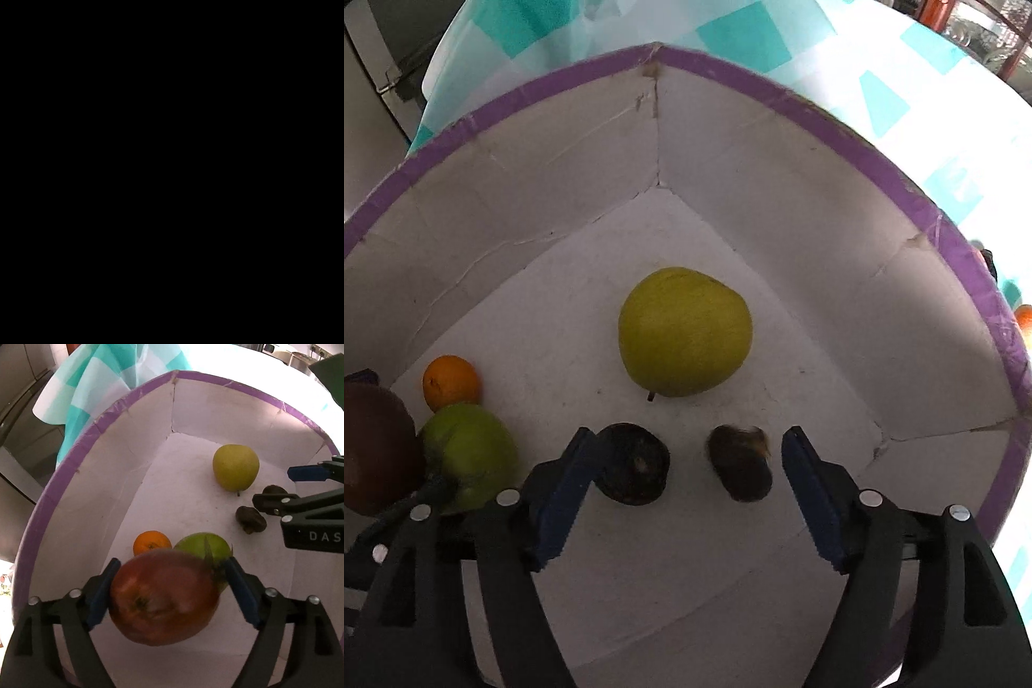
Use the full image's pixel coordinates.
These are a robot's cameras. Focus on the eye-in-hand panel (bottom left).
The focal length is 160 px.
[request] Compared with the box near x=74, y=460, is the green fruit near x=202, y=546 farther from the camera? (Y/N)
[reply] Y
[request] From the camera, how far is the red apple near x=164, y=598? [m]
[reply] It's about 0.075 metres away.
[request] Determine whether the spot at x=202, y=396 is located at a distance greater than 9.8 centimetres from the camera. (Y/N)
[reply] Y
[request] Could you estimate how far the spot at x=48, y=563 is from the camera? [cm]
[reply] Approximately 8.7 centimetres.
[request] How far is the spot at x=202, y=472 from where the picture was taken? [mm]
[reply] Depth: 226 millimetres.
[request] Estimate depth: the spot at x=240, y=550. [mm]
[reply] Roughly 184 millimetres from the viewpoint.
